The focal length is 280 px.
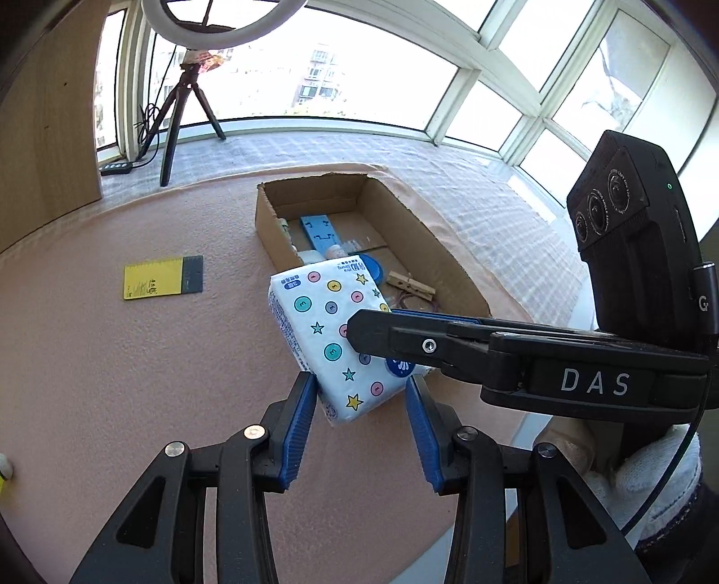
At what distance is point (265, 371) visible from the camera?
23.1 cm

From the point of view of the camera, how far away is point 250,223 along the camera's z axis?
0.323 m

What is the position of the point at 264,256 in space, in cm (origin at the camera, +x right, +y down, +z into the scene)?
(-11.1, -5.7, 30.1)

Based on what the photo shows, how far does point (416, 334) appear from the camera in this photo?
9.8 centimetres

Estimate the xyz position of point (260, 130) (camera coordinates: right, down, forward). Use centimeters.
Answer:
(-21.7, -38.2, 48.3)

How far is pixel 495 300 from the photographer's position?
1.341 feet

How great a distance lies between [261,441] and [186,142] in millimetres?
579

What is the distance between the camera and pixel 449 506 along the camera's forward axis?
0.207m

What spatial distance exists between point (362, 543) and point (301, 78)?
78.7cm

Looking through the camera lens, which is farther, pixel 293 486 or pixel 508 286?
pixel 508 286

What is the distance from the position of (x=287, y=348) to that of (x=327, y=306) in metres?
0.140

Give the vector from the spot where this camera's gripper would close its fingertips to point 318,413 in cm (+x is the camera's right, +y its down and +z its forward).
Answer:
(-3.7, 5.8, 9.5)

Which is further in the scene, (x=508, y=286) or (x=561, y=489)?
(x=508, y=286)

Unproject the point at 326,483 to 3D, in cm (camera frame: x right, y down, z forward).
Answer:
(-2.8, 14.4, 19.2)

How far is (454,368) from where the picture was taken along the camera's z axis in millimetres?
87

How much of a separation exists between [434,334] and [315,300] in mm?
57

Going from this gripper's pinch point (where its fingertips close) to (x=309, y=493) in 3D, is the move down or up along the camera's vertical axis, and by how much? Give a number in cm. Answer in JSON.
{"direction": "down", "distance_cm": 11.5}

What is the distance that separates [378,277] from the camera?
0.317m

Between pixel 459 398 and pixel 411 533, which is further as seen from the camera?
pixel 459 398

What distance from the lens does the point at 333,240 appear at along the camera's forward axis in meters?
0.332

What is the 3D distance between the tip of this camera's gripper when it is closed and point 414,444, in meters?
0.152

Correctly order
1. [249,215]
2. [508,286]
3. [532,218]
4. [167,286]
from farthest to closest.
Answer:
1. [532,218]
2. [508,286]
3. [249,215]
4. [167,286]

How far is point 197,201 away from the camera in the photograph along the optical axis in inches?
12.32

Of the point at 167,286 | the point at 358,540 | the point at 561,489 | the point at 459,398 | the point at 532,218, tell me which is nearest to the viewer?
the point at 561,489

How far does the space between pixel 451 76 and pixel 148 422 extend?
1.084 metres

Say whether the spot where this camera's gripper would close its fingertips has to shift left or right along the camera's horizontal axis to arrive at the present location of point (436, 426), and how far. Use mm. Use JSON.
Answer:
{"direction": "right", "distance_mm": 24}

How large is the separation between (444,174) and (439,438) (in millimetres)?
746
